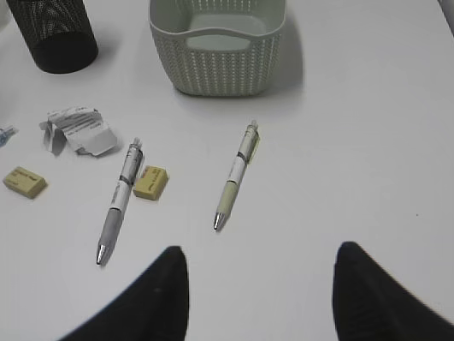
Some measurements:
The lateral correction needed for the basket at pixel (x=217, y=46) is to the left.
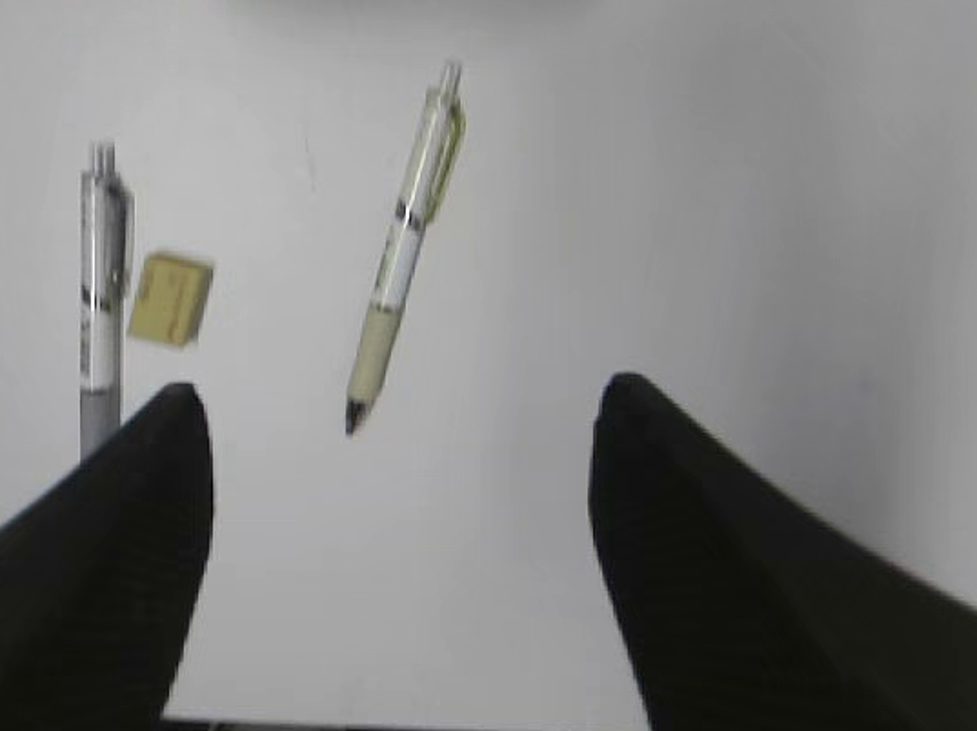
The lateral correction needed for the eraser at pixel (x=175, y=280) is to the left.
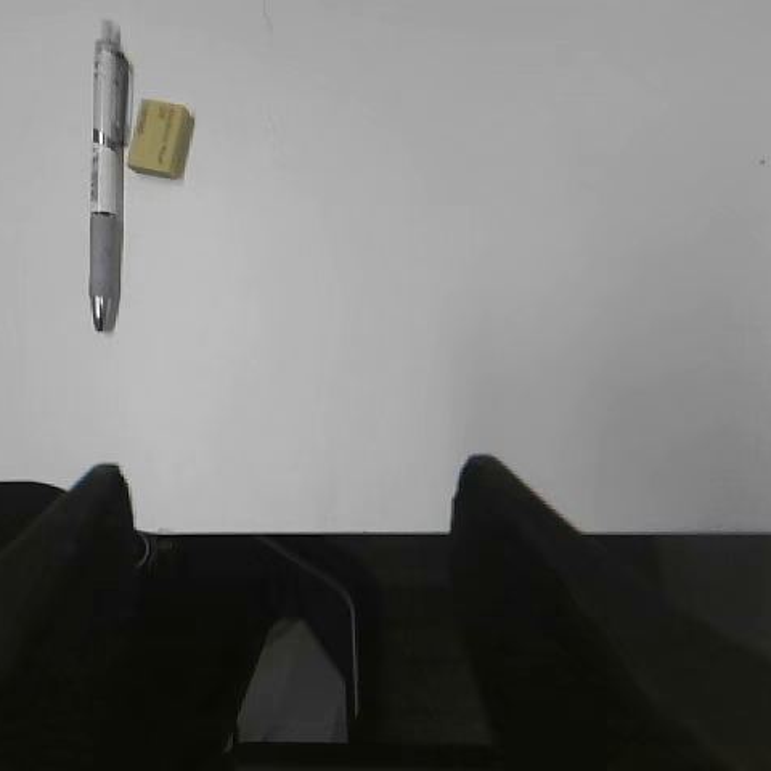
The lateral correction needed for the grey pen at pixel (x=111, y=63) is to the left.
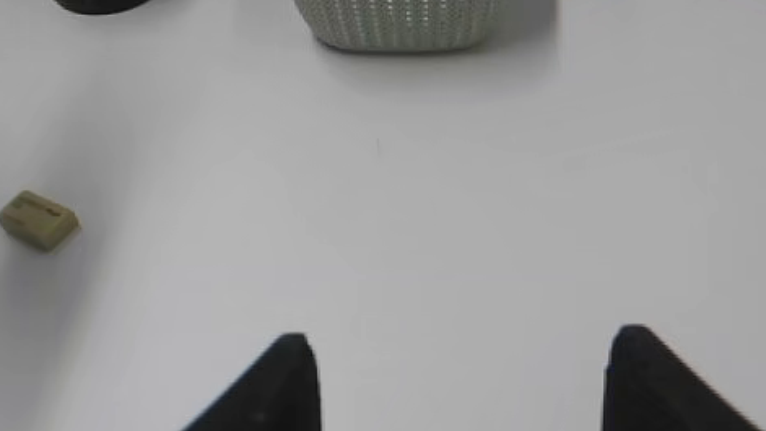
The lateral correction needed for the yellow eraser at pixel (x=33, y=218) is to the left.
